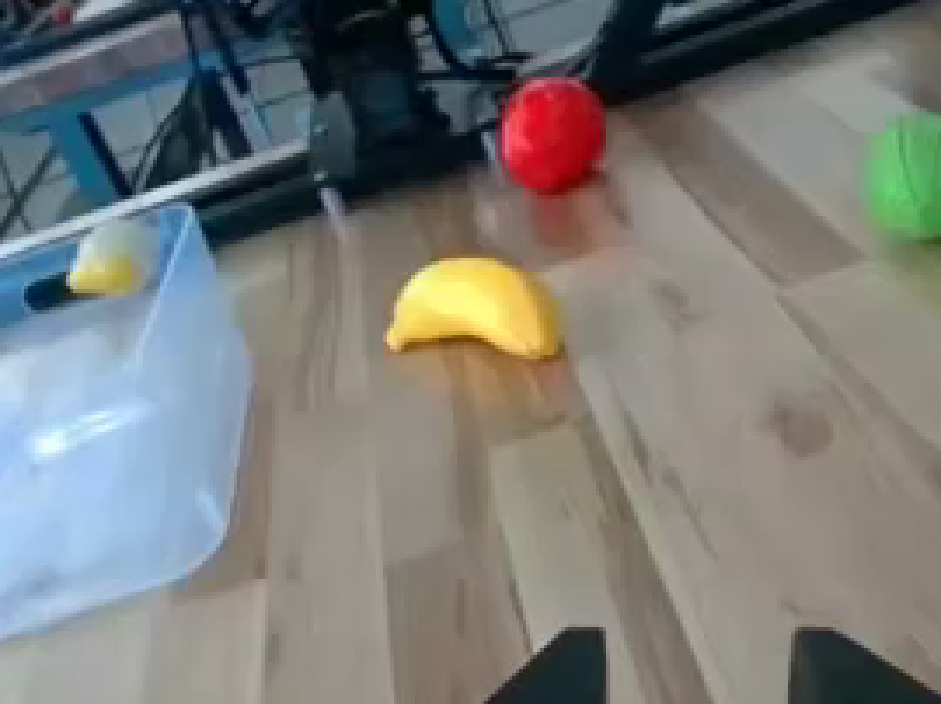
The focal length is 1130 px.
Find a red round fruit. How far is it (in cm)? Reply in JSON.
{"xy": [555, 113], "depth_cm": 62.0}
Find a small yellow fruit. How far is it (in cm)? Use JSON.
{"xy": [479, 301], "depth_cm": 49.6}
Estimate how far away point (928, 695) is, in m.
0.090
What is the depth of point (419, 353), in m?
0.533
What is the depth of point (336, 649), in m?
0.374
